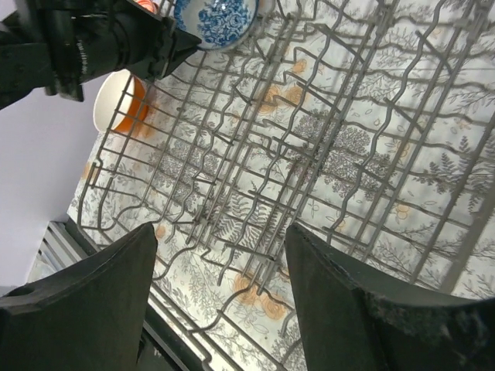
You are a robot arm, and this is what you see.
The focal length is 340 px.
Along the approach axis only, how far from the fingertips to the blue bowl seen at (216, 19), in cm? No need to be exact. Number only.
37
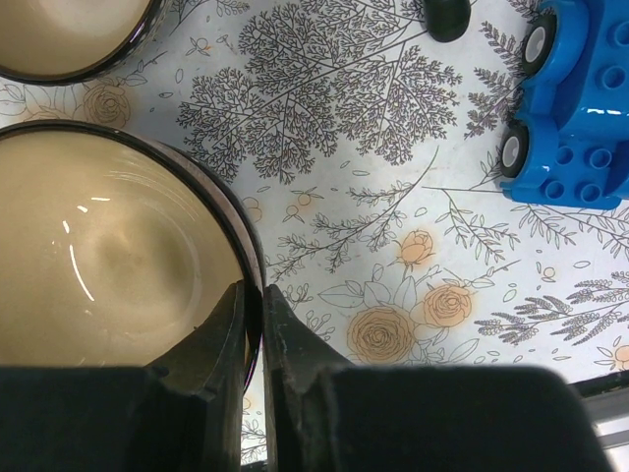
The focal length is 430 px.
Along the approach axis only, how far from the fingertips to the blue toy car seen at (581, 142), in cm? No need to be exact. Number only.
8
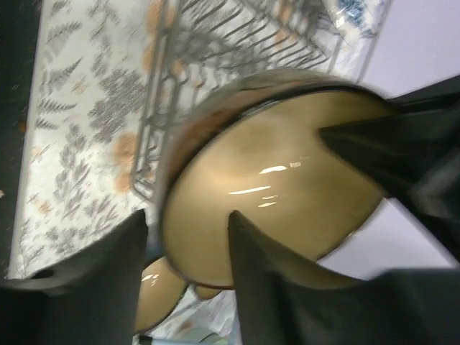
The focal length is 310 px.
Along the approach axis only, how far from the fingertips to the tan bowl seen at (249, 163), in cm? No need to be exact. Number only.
5
